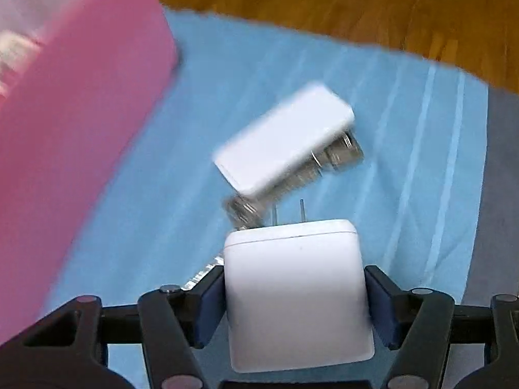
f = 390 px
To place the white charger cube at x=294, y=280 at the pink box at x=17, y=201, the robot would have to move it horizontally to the left in the image.
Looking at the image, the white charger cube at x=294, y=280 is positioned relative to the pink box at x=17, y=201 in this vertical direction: down.
